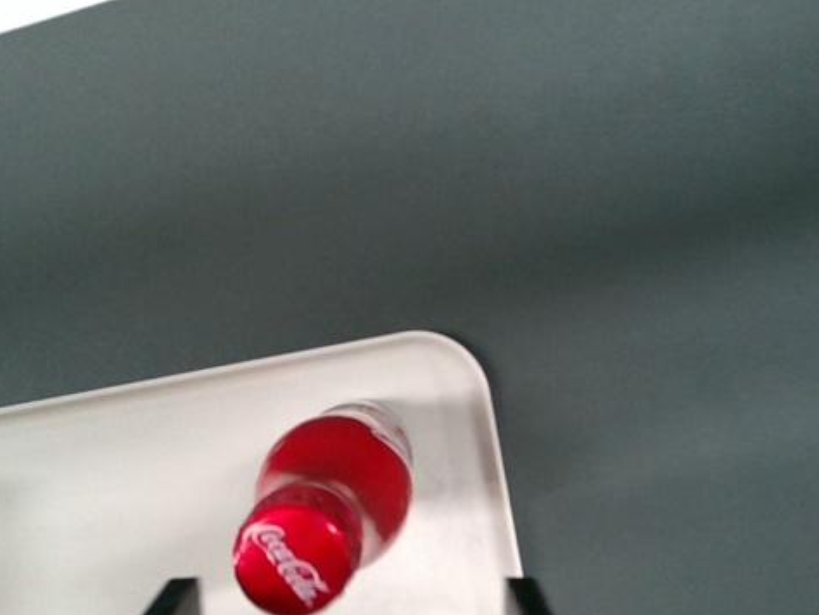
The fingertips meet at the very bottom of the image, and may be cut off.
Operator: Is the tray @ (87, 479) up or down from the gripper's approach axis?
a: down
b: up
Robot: a
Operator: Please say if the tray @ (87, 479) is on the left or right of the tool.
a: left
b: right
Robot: a
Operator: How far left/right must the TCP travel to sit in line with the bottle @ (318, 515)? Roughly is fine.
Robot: Left by 6 millimeters
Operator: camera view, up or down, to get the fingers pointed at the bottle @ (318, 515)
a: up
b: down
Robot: a
